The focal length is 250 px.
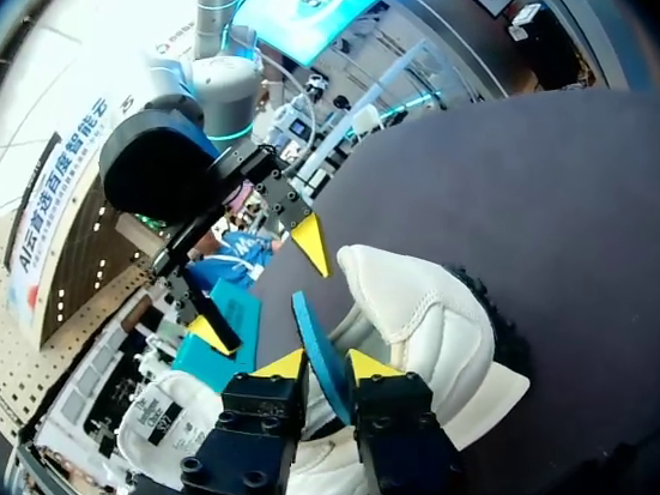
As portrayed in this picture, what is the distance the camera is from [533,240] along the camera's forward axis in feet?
0.48

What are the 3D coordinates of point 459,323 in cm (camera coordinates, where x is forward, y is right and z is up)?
(9.5, 5.5, -3.2)

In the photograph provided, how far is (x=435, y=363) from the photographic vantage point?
0.292 ft

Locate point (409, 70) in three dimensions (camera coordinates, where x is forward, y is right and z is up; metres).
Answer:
(2.401, 0.954, 2.141)

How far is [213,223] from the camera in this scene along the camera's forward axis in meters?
0.18

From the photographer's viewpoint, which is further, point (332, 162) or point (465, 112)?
point (332, 162)

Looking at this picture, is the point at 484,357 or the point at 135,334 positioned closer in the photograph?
the point at 484,357

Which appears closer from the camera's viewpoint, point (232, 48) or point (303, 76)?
point (232, 48)

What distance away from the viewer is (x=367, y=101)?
195.1cm

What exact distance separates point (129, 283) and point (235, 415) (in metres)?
8.34

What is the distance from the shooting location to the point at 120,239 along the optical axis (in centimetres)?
572.8

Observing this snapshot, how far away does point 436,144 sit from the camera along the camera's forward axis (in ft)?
1.24

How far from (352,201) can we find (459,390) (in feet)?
1.64

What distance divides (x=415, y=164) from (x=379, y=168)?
0.15 meters

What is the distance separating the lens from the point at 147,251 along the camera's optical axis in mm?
6240

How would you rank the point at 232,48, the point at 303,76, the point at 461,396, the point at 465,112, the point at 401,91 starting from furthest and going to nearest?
the point at 303,76 > the point at 401,91 > the point at 232,48 > the point at 465,112 > the point at 461,396

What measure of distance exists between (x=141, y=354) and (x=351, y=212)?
19.581ft

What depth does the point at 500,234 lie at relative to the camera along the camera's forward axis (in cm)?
18.1

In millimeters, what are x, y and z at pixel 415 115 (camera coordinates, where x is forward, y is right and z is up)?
(3271, 1269, 1972)

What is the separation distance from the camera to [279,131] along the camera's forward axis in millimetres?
2697

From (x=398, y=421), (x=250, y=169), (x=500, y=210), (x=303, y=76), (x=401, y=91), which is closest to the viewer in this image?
(x=398, y=421)

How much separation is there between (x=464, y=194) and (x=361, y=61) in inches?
170.67

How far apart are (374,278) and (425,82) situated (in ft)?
10.90
